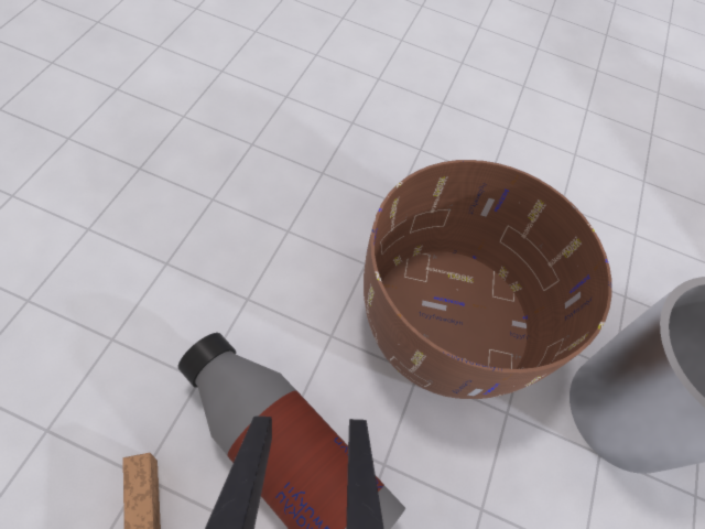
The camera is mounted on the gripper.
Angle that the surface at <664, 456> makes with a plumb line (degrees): 2 degrees
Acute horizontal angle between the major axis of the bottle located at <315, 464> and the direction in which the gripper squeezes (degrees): 44 degrees
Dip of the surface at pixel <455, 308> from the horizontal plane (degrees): 0 degrees
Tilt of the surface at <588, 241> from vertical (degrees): 0 degrees
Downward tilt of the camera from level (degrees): 59 degrees
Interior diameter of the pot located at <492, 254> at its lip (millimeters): 128mm
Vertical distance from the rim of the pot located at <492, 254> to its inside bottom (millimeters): 81mm
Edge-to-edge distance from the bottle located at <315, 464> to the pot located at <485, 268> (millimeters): 51mm
